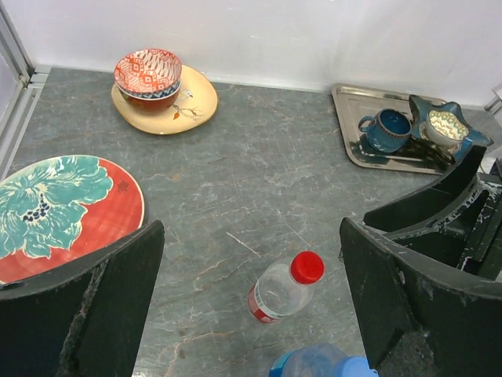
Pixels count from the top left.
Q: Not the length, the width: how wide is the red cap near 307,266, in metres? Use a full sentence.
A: The red cap near 307,266 is approximately 0.032 m in width.
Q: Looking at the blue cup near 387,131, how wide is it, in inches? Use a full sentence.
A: Width-wise, the blue cup near 387,131 comes in at 3.8 in.
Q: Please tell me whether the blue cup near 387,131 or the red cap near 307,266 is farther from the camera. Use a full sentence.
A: Seen from the camera, of the blue cup near 387,131 and the red cap near 307,266 the further one is the blue cup.
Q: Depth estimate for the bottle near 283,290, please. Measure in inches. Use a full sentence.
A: The estimated depth of the bottle near 283,290 from the camera is 13.1 in.
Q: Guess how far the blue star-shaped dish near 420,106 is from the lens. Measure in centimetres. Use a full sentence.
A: The distance between the lens and the blue star-shaped dish near 420,106 is 72.3 cm.
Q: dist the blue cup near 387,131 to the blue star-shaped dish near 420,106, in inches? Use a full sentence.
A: The estimated distance from the blue star-shaped dish near 420,106 to the blue cup near 387,131 is 7.2 in.
